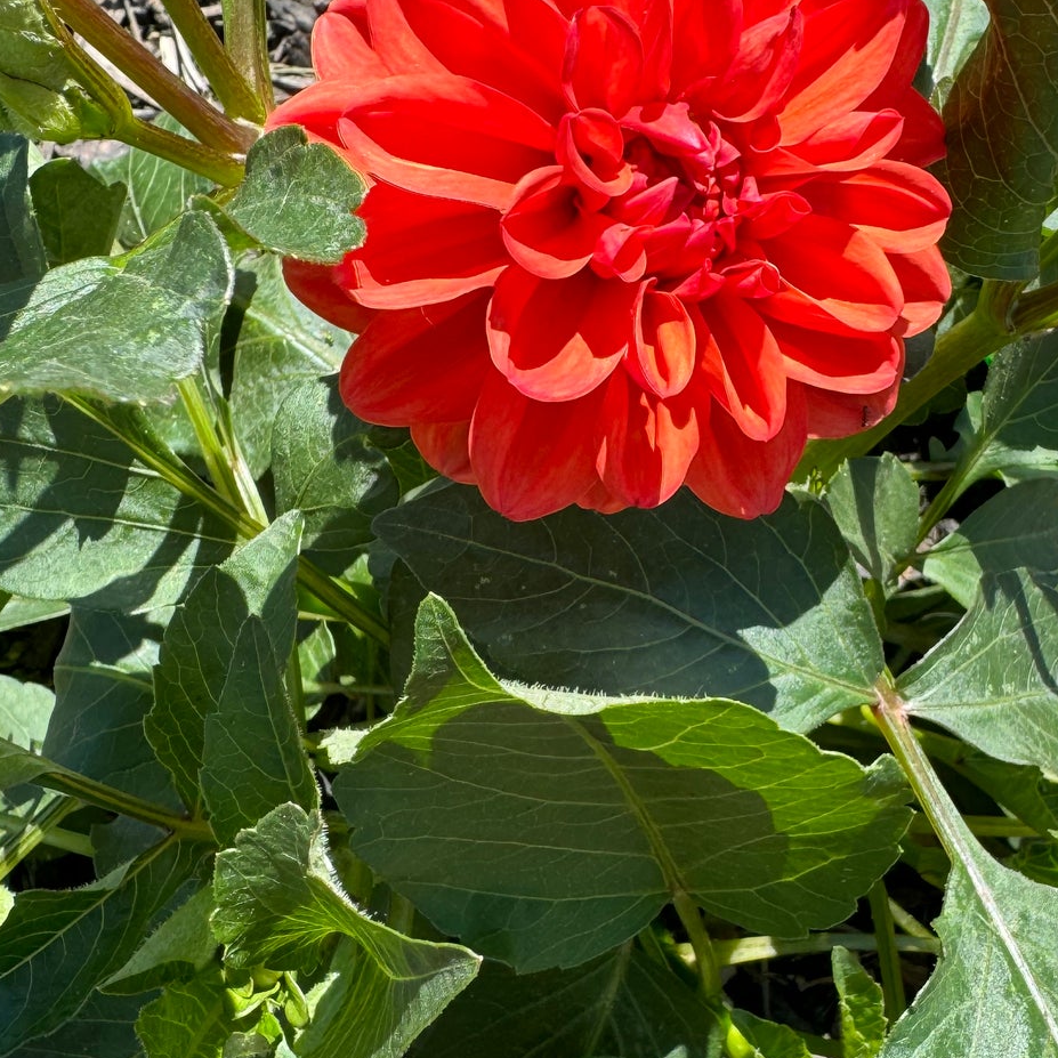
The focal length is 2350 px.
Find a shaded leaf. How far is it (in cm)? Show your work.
Pixel: (600, 813)
Endpoints: (337, 782), (895, 847)
Size in pixels = √((895 − 337)² + (847 − 782)²) = 562 px
Real size ≈ 8.5 cm
Distance = focal length × real size ÷ size in pixels = 2350 × 8.5 ÷ 562 = 35.5 cm
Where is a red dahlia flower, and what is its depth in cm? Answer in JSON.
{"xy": [631, 182], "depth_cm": 29.6}
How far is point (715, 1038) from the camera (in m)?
0.42
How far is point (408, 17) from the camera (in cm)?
30.0
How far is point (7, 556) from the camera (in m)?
0.36
